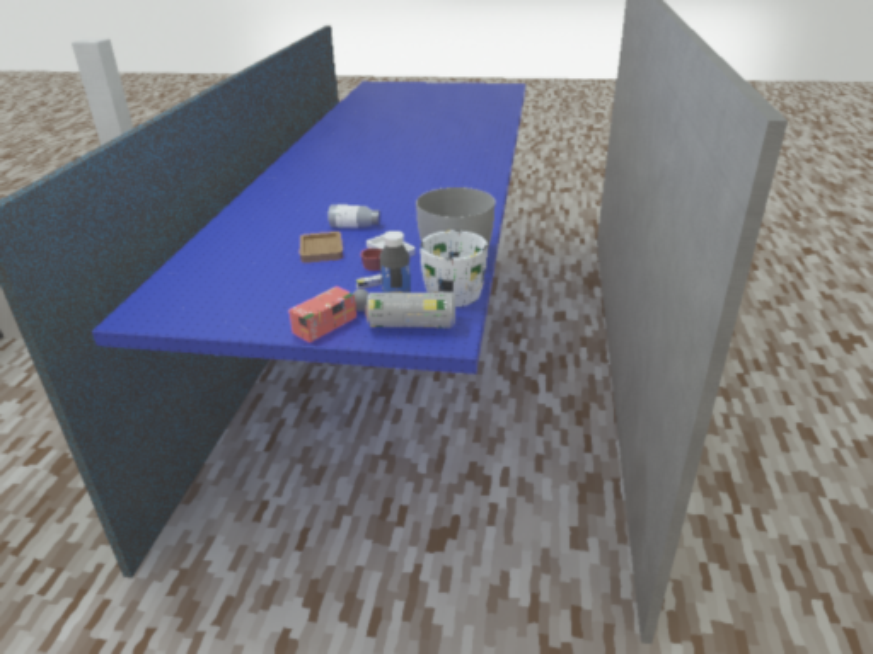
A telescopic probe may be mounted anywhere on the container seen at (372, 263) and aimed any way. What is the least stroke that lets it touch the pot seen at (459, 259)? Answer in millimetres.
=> about 104 mm
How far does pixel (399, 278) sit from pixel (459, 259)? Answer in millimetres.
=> about 104 mm
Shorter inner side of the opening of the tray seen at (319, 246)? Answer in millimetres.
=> about 64 mm
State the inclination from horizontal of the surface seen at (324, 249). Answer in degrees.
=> about 2°
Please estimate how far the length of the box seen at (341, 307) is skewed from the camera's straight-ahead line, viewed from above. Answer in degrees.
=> about 42°
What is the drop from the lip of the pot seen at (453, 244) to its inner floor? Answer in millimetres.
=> about 84 mm
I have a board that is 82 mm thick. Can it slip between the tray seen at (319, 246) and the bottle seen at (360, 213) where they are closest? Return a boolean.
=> false
